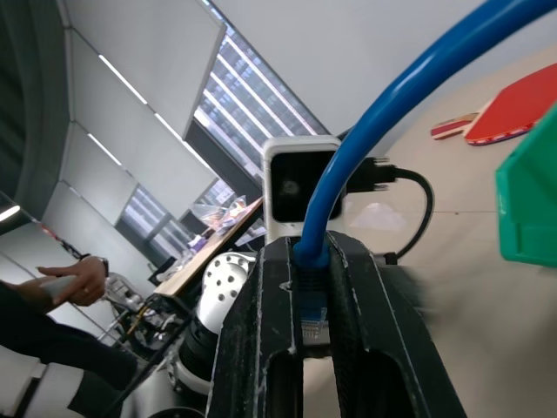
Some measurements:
Q1. The spot at pixel (x=469, y=51) nearer to the lens than the spot at pixel (x=471, y=283)? Yes or no?
A1. yes

Q2. How far is the spot at pixel (x=532, y=239) located from the spot at pixel (x=469, y=51), in inches? Round it. Tell me briefly.
A2. Somewhere around 9 inches.

Q3. If I'm looking through this camera, how far away is the spot at pixel (x=477, y=132), in inches? Round it. Tell me briefly.
A3. Estimated at 19 inches.

Q4. How far into the scene is the spot at pixel (x=532, y=239), counting from the camera, in inches? Round it. Tell me briefly.
A4. Estimated at 9 inches.

Q5. Please report the distance between the lens and the spot at pixel (x=505, y=216). Report lengths in inches. Round it. Tell me briefly.
A5. About 9 inches.

